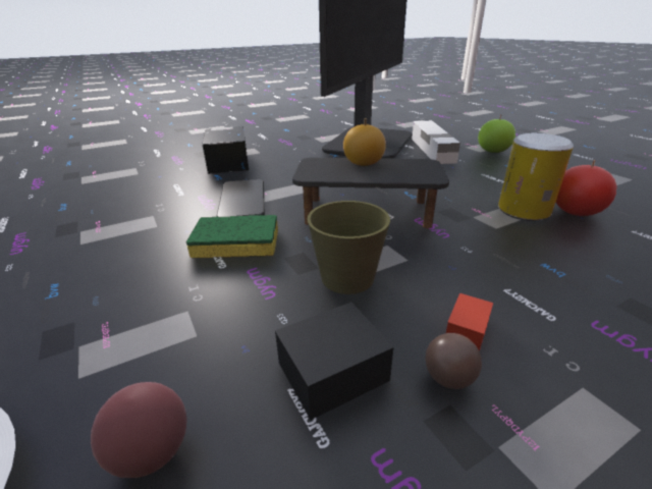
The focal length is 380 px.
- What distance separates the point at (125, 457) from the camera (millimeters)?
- 221 millimetres
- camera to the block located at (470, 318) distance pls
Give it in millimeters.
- 343 millimetres
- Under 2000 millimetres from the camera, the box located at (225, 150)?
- yes
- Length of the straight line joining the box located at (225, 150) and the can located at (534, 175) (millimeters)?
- 530 millimetres
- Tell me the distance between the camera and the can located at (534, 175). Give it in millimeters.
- 512 millimetres
